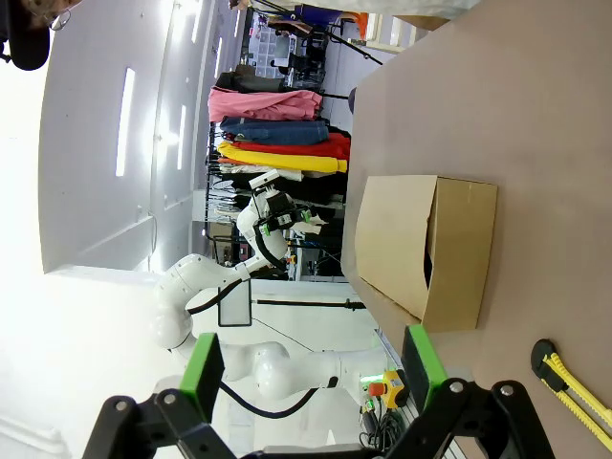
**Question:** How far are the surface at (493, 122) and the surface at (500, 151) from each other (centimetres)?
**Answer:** About 4.0 centimetres, straight-line.

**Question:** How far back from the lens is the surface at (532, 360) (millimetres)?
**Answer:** Estimated at 271 millimetres.

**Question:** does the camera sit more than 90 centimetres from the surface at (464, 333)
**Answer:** No

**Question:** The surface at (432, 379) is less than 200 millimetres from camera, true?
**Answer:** Yes

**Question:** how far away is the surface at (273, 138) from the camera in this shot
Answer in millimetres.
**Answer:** Somewhere near 1902 millimetres.

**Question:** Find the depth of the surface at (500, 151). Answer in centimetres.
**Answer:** Around 35.3 centimetres.

